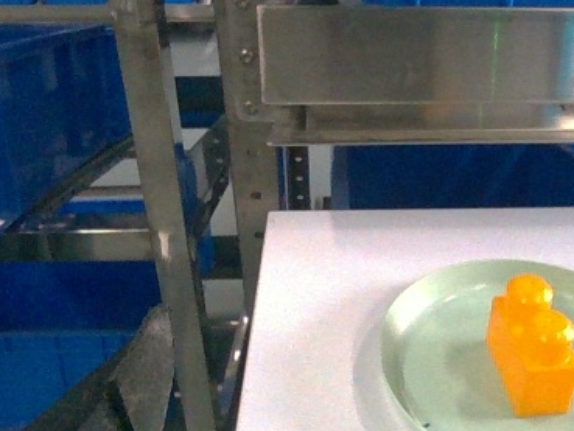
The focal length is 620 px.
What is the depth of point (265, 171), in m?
0.646
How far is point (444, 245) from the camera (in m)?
0.479
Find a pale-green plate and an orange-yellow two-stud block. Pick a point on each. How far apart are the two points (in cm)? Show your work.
Pale-green plate: pixel (419, 377), depth ≈ 35.6 cm
Orange-yellow two-stud block: pixel (534, 344), depth ≈ 32.7 cm
Difference in the image plane ≈ 6.3 cm
Depth difference = 35.6 - 32.7 = 2.9 cm
Total distance = sqrt(difference in the image plane^2 + depth difference^2) = sqrt(6.3^2 + 2.9^2) = 6.9 cm
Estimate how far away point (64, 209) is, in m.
0.734
